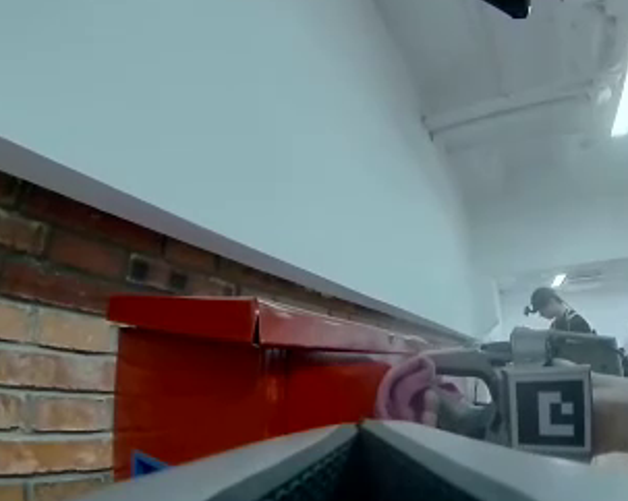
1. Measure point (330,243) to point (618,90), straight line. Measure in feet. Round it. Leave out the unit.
7
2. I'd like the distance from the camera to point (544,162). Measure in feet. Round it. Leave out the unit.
8
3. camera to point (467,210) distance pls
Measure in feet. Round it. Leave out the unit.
10
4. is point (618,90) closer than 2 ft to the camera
no
